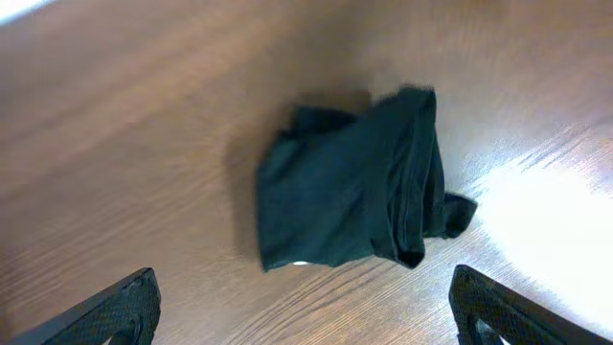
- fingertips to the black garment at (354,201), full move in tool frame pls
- right 1.9 inches, down 3.7 inches, forward 8.0 inches
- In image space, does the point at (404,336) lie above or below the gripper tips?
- below
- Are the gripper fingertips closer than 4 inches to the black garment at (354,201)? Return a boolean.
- false
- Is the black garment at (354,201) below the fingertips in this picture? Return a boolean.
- false
